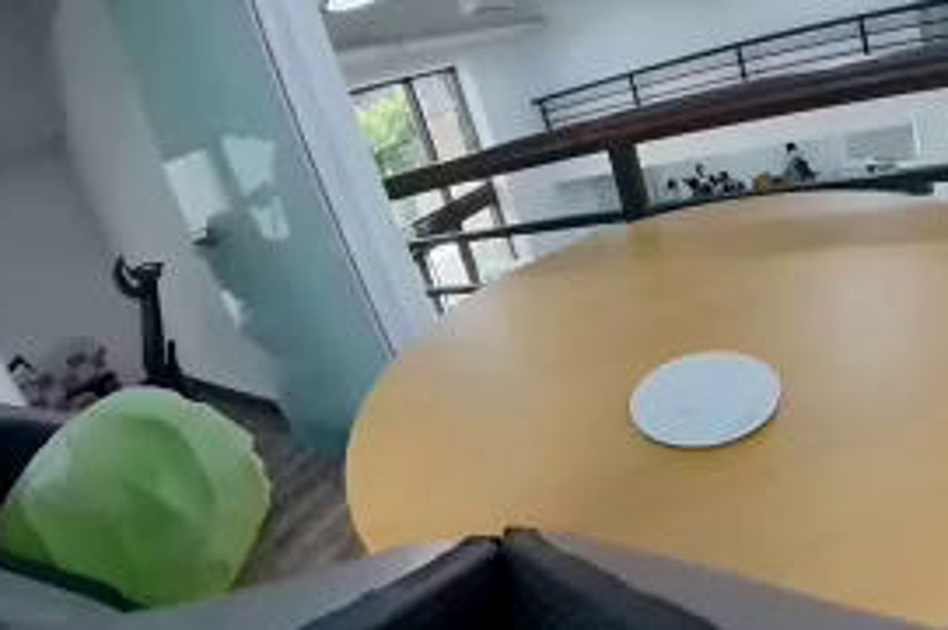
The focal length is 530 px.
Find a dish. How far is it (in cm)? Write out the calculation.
Location: (704, 400)
Edges: (630, 411), (779, 390)
Size in pixels = √((779 − 630)² + (411 − 390)²) = 150 px
Actual size ≈ 15.4 cm
Distance = focal length × actual size ÷ size in pixels = 530 × 15.4 ÷ 150 = 54.4 cm
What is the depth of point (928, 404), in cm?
39.3
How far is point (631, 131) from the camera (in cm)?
114.8
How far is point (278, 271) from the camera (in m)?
1.706
